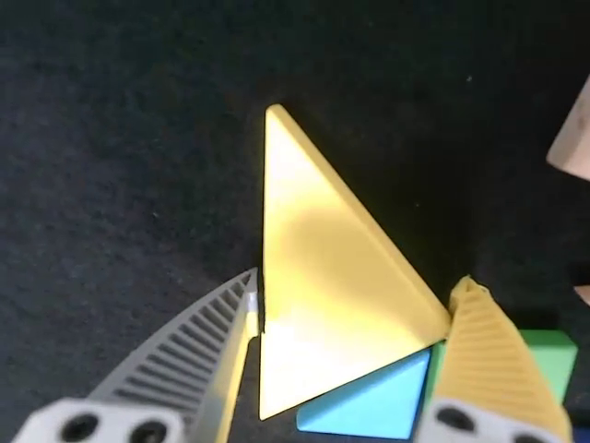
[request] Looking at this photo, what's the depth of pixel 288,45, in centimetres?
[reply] 9.2 centimetres
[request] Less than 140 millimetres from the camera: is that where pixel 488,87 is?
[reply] yes
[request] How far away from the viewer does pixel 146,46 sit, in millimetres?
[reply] 93 millimetres
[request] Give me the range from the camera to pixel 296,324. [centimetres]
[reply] 11.4 centimetres
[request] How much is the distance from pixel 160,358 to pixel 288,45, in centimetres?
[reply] 7.3 centimetres
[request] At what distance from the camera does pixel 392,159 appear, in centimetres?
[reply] 10.1 centimetres
